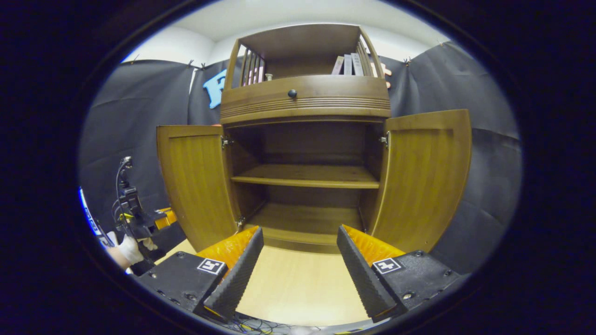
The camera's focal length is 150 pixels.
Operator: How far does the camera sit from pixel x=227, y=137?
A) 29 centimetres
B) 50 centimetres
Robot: B
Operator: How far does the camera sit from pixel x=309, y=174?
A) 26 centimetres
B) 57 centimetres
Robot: B
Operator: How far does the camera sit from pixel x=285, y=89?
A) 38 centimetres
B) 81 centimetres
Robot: A
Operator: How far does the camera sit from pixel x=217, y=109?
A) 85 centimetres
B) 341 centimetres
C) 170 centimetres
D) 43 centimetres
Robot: A
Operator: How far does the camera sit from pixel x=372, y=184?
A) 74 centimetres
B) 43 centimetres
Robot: B
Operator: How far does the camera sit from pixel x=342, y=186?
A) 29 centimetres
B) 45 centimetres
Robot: B
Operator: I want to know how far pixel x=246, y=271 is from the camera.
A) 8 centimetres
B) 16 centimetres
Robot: A
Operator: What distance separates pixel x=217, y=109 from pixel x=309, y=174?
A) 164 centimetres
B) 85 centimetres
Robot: B
